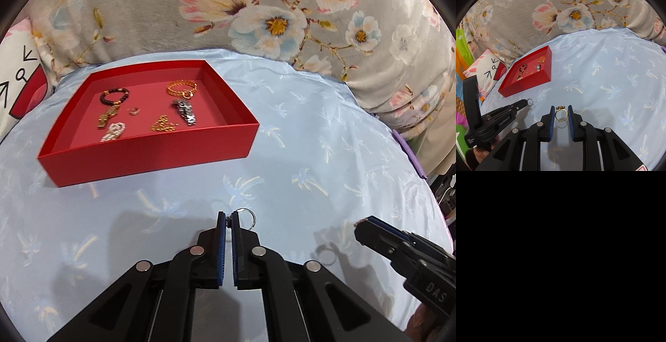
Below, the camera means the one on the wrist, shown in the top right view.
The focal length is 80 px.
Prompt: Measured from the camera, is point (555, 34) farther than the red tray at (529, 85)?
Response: yes

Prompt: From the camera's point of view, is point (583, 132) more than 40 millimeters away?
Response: yes

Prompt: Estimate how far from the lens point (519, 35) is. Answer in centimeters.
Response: approx. 41.6 centimeters

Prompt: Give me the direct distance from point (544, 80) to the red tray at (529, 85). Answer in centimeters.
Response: approx. 5.9 centimeters

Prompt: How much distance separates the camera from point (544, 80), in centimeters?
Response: approx. 25.5 centimeters

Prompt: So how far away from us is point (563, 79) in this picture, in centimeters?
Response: approx. 24.3 centimeters

